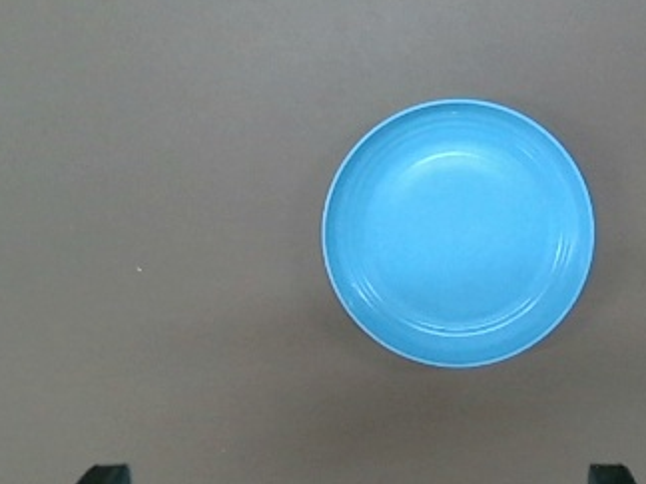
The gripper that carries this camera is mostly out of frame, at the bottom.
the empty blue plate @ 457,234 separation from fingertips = 42 cm
